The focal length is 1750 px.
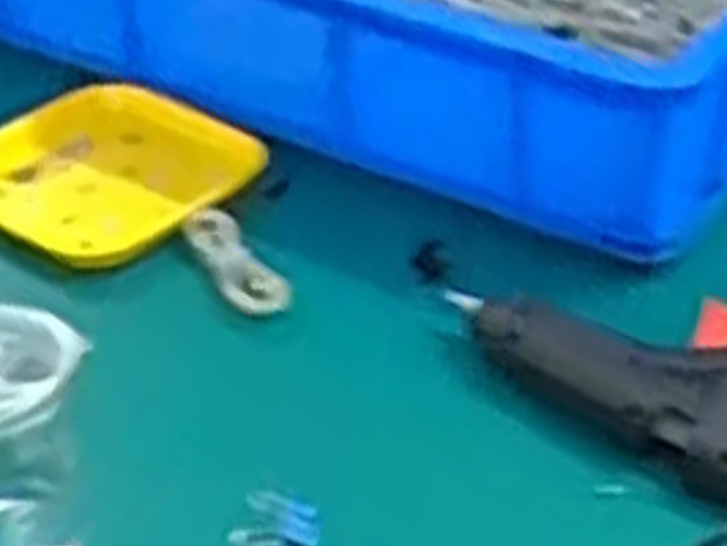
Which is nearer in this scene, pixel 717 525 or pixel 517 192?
pixel 717 525

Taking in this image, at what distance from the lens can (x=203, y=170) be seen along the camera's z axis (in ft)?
2.898

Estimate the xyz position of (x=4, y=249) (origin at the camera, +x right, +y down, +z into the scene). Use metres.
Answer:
(-0.175, -0.011, 0.860)

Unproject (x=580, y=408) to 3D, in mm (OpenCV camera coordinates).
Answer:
(90, 56, 726)

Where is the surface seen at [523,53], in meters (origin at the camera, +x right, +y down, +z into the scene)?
(0.071, -0.098, 0.775)

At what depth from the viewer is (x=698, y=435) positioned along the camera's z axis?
2.321ft

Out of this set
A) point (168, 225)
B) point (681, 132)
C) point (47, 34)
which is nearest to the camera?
point (681, 132)

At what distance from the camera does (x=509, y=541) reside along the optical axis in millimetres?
706

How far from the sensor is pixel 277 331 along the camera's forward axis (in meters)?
0.800

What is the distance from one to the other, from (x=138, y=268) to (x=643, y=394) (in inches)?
10.22

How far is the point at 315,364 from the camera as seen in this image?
0.769m

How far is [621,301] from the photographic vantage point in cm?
82.0

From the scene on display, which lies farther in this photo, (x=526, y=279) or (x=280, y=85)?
(x=280, y=85)

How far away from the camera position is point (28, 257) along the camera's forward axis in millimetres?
851

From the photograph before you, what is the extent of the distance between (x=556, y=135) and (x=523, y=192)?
0.036 meters

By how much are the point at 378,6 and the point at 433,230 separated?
0.110 metres

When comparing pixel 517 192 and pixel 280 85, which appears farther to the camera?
pixel 280 85

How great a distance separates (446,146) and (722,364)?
18.2cm

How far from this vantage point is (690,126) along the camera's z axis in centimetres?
77.0

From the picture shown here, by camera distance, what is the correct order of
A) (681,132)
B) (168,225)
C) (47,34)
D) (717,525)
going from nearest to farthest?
(717,525) < (681,132) < (168,225) < (47,34)

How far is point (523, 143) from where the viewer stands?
803 mm

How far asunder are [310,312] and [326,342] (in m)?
0.030

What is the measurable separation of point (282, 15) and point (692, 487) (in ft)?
1.058
